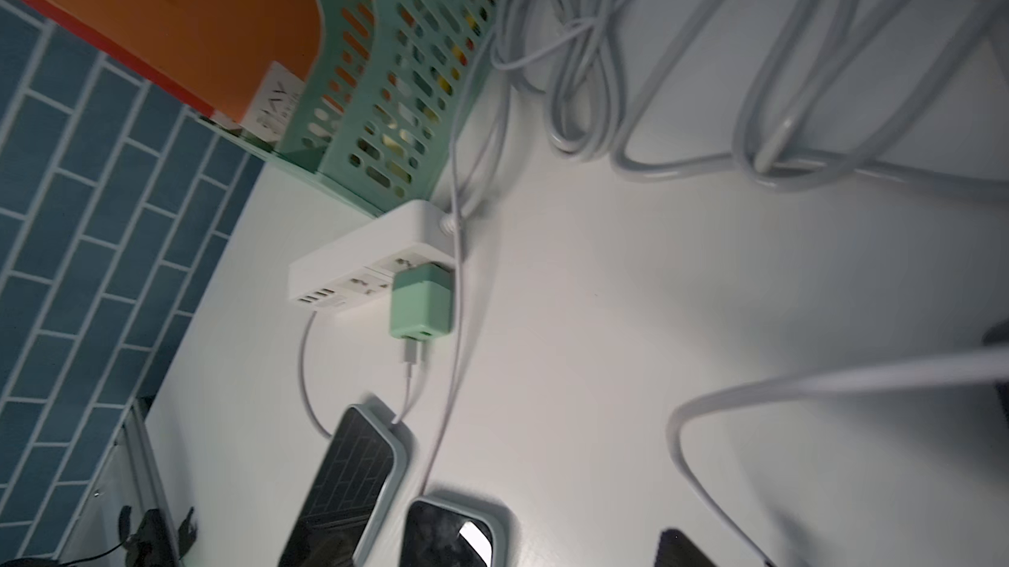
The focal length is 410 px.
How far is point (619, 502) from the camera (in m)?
0.196
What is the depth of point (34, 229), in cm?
46.9
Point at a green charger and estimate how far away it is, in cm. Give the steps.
Location: (422, 285)
Edges: (391, 300), (452, 303)
Span in the image = √((452 - 391)² + (303 - 300)²) = 61 px
Actual span ≈ 4.2 cm
Distance from the camera = focal length · actual span / span in the image = 410 · 4.2 / 61 = 28.2 cm
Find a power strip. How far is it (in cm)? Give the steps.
Location: (345, 273)
Edges: (355, 230), (382, 295)
Span in the image = √((382 - 355)² + (295 - 230)²) = 70 px
Actual span ≈ 5.4 cm
Distance from the camera = focal length · actual span / span in the image = 410 · 5.4 / 70 = 31.6 cm
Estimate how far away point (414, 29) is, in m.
0.288
